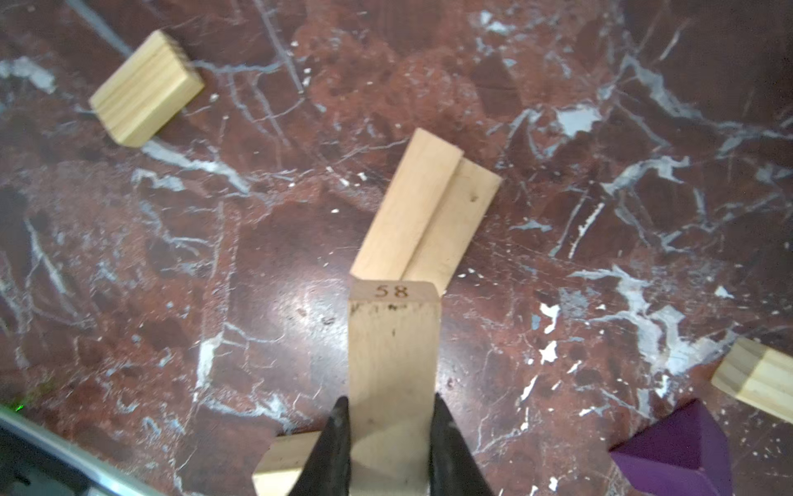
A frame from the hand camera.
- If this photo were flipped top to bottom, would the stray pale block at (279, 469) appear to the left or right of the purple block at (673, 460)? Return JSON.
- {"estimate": "left"}
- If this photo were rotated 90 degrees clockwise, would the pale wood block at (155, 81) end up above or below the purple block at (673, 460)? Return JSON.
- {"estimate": "above"}
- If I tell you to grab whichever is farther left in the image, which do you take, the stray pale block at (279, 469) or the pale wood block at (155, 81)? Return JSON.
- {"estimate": "the pale wood block"}
